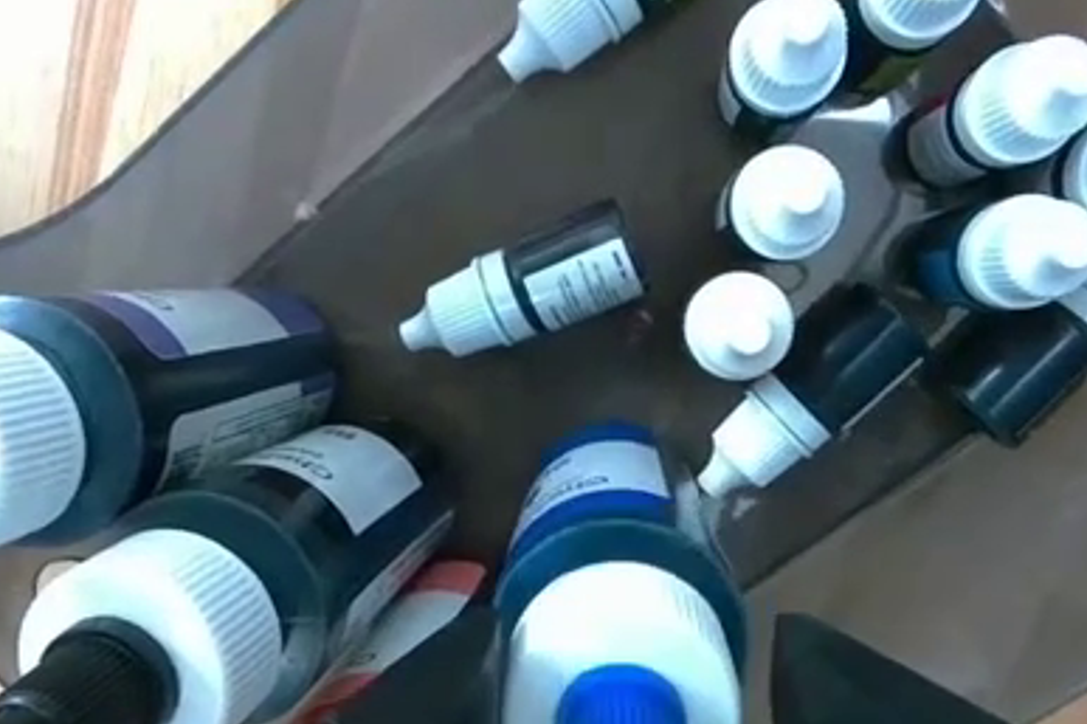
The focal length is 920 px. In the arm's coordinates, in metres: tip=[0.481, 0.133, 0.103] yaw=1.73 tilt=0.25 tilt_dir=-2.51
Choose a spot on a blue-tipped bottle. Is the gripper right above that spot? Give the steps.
Blue-tipped bottle: at (618, 649)
Going straight down, the gripper lands at: (654, 661)
Error right in the picture ≈ -0.003 m
Error up in the picture ≈ 0.005 m
Picture right, in the arm's axes = (cos(yaw), sin(yaw)) = (cos(1.73), sin(1.73)) = (-0.159, 0.987)
Picture up, in the arm's axes = (-sin(yaw), cos(yaw)) = (-0.987, -0.159)
Move = error right · picture right + error up · picture up = -0.003 · (-0.159, 0.987) + 0.005 · (-0.987, -0.159) = (-0.004, -0.004) m
Goal = tip + move = (0.481, 0.133) + (-0.004, -0.004) = (0.477, 0.129) m
Length of the move = √((-0.004)² + (-0.004)²) = 0.006 m
Lined up (within 0.02 m)? 0.006 < 0.02, so yes
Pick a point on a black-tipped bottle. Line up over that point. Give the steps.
Black-tipped bottle: at (156, 640)
Going straight down, the gripper lands at: (654, 661)
Error right in the picture ≈ -0.056 m
Error up in the picture ≈ 0.003 m
Picture right, in the arm's axes = (cos(yaw), sin(yaw)) = (cos(1.73), sin(1.73)) = (-0.159, 0.987)
Picture up, in the arm's axes = (-sin(yaw), cos(yaw)) = (-0.987, -0.159)
Move = error right · picture right + error up · picture up = -0.056 · (-0.159, 0.987) + 0.003 · (-0.987, -0.159) = (0.006, -0.056) m
Goal = tip + move = (0.481, 0.133) + (0.006, -0.056) = (0.487, 0.077) m
Length of the move = √(0.006² + (-0.056)²) = 0.056 m
Already lined up (within 0.02 m)? 0.056 ≥ 0.02, so no
